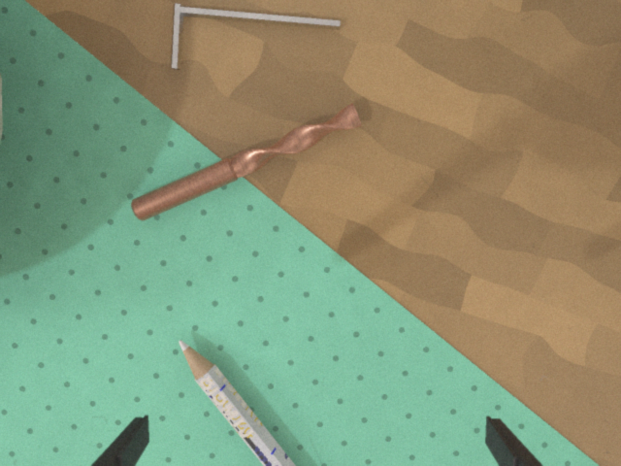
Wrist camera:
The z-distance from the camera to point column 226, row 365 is 21.1 centimetres.
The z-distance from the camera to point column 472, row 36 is 19.5 centimetres.
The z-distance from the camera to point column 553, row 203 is 20.3 centimetres.
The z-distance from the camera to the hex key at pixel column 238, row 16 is 19.1 centimetres.
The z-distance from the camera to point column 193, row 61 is 19.7 centimetres.
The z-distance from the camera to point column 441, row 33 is 19.5 centimetres.
